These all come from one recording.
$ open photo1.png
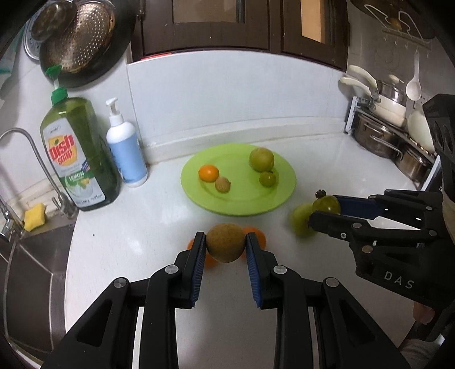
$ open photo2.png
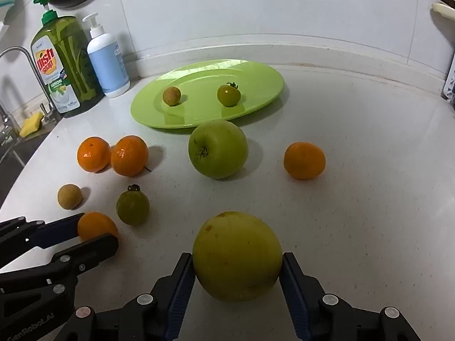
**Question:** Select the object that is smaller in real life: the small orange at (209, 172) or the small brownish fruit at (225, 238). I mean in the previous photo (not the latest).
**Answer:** The small brownish fruit.

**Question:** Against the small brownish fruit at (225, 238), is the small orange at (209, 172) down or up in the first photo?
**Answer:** Up.

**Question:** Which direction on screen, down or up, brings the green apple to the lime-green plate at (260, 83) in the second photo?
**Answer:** Up.

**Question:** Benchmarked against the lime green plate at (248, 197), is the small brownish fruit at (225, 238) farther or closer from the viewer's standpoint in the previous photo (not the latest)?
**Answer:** Closer.

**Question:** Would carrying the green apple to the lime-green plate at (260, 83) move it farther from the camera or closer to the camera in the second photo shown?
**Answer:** Farther.

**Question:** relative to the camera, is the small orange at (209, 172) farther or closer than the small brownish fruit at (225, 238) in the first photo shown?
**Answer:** Farther.

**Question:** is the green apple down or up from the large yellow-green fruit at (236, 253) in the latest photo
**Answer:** Up.

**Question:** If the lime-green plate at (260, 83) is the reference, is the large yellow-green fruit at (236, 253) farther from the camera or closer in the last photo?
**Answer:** Closer.

